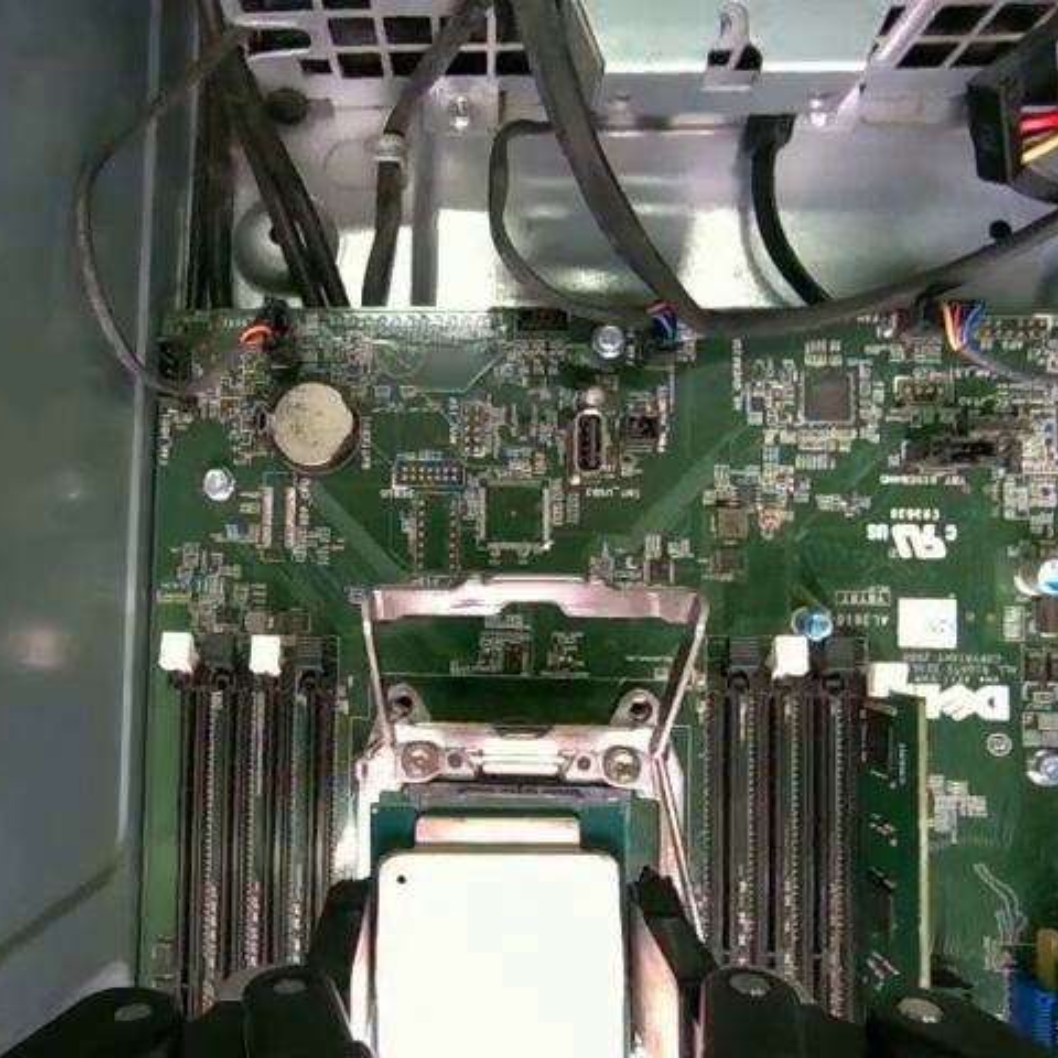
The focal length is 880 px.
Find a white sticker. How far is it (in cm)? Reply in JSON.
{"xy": [924, 618], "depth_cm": 20.2}
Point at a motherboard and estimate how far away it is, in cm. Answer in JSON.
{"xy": [900, 530], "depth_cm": 20.4}
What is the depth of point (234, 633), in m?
0.21
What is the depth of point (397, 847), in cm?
15.3
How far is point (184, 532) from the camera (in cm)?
21.5
